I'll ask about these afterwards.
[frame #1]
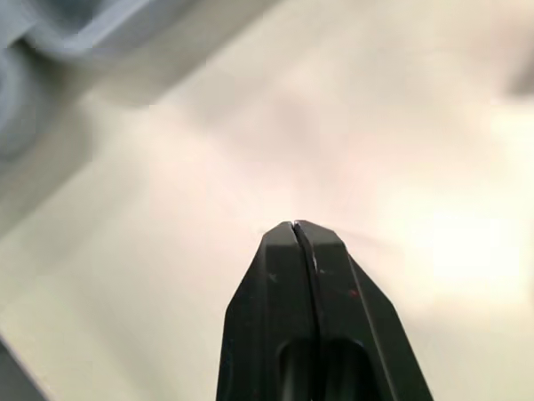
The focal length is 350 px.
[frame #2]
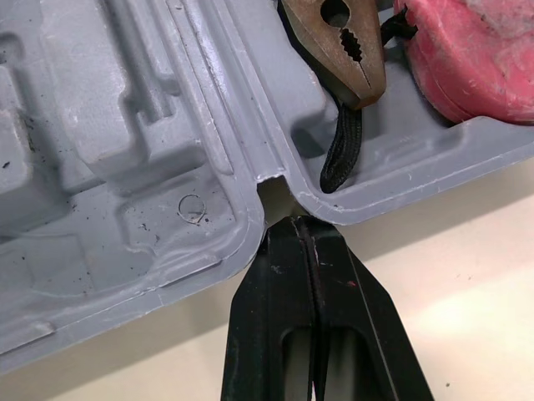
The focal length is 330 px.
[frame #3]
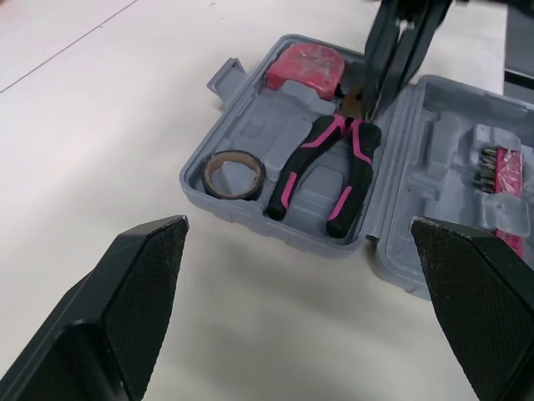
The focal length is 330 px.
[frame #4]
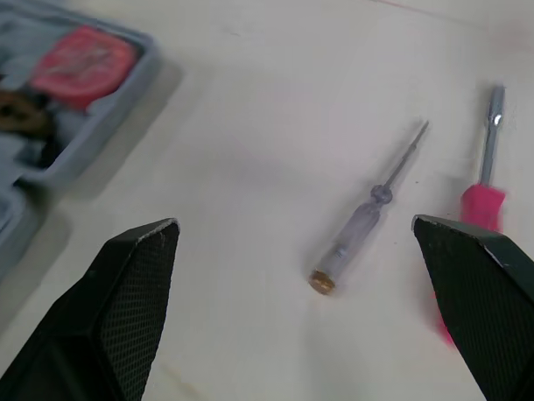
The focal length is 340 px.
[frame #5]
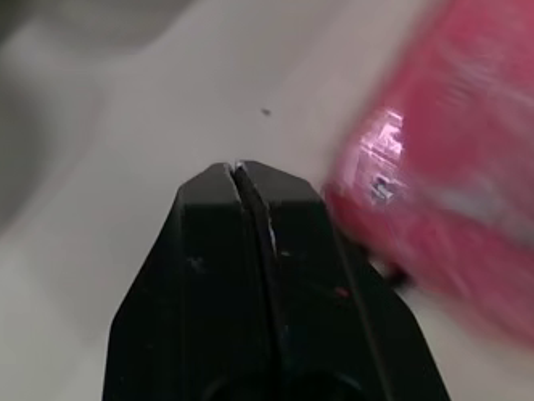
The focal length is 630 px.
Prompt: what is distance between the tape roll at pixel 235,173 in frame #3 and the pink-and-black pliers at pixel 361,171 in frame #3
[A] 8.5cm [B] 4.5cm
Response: A

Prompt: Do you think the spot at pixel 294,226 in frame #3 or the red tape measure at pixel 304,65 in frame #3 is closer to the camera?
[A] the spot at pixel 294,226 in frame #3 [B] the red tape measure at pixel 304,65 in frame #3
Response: A

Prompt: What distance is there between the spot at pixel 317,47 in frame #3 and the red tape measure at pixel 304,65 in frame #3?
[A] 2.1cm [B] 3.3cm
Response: B

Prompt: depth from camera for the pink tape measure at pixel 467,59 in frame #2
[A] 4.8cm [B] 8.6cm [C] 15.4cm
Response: B

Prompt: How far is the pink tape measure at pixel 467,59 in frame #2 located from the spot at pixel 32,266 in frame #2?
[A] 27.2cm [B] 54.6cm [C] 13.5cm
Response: C

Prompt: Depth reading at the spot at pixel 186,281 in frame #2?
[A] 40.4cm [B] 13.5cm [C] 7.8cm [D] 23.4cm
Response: C

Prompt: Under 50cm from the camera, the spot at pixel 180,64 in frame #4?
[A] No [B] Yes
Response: B

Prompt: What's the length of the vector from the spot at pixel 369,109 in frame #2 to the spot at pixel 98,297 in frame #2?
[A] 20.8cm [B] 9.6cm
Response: B

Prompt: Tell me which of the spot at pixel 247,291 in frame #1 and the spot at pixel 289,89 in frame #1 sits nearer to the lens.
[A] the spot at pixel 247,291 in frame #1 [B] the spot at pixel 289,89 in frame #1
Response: A

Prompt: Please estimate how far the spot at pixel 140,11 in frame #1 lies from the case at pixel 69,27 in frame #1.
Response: 2.2cm

